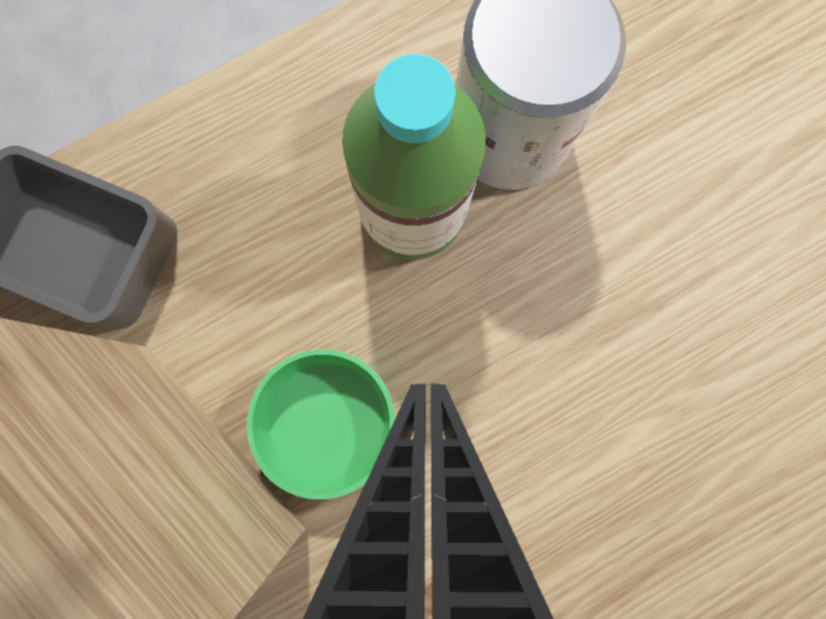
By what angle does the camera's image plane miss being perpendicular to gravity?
~8 deg
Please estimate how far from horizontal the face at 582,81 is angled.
~0 deg
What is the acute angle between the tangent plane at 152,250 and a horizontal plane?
~90 deg
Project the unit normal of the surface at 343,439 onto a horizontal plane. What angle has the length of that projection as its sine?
~0 deg
